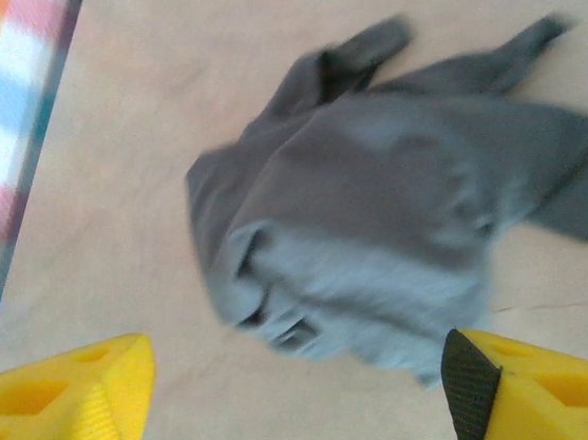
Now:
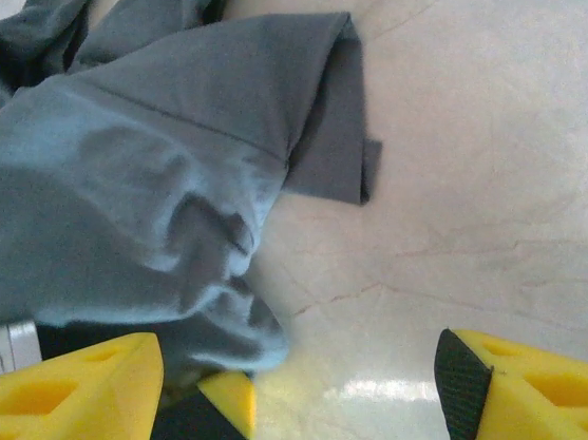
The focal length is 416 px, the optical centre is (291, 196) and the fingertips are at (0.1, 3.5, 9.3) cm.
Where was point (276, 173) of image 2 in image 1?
[526, 205]
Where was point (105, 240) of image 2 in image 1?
[405, 209]
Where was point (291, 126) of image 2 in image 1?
[555, 177]
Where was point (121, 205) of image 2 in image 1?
[419, 189]
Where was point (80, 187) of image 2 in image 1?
[391, 167]
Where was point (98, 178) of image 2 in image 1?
[407, 167]
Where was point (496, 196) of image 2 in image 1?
out of view
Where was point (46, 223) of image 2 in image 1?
[365, 182]
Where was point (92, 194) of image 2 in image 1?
[401, 175]
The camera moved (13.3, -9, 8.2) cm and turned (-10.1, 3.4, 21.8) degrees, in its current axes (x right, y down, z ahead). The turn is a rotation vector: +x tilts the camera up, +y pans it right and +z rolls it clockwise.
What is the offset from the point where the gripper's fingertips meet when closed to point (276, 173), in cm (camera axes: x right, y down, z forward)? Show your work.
Same point in image 1: (526, 205)
Lens distortion: small
Without the rotation = (526, 205) rotated by (10.1, -3.4, -21.8) degrees = (474, 50)
Shift in x = 474 − 276 = 198 px
Pixels from centre = 474 − 291 = 183 px
Depth = (focal length × move right − pixels from centre × move ahead) / shift = (416 × 13.3 − 183 × 8.2) / 198 = (5532.8 − 1500.6) / 198 = 4032.2 / 198 = 20.4 cm
Right of the camera = (x − centre x) × depth / focal length = (276 − 291) × 20.4 / 416 = -0.7 cm
Down from the camera = (y − centre y) × depth / focal length = (173 − 196) × 20.4 / 416 = -1.1 cm
Offset = (right, down, depth) − fingertips = (-0.7, -1.1, 20.4) − (0.1, 3.5, 9.3) = (-0.8, -4.6, 11.1) cm
Is that point where the fingertips would close? no
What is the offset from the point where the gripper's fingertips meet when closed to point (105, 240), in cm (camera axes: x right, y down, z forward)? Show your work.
Same point in image 1: (405, 209)
Lens distortion: small
Without the rotation = (405, 209) rotated by (10.1, -3.4, -21.8) degrees = (364, 98)
Shift in x = 364 − 105 = 259 px
Pixels from centre = 364 − 291 = 73 px
Depth = (focal length × move right − pixels from centre × move ahead) / shift = (416 × 13.3 − 73 × 8.2) / 259 = (5532.8 − 598.6) / 259 = 4934.2 / 259 = 19.1 cm
Right of the camera = (x − centre x) × depth / focal length = (105 − 291) × 19.1 / 416 = -8.5 cm
Down from the camera = (y − centre y) × depth / focal length = (240 − 196) × 19.1 / 416 = 2.0 cm
Offset = (right, down, depth) − fingertips = (-8.5, 2.0, 19.1) − (0.1, 3.5, 9.3) = (-8.6, -1.5, 9.8) cm
Is that point where the fingertips would close? no
